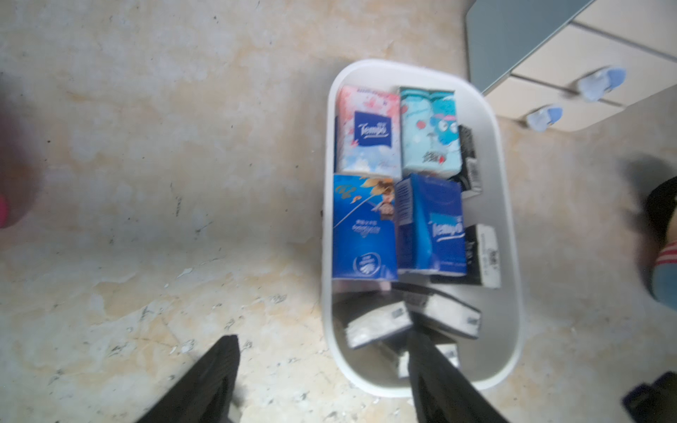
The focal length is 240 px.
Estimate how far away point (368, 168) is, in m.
0.188
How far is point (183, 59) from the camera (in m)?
0.237
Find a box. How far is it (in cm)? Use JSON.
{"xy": [431, 232], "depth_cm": 18.2}
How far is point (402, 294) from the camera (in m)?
0.174
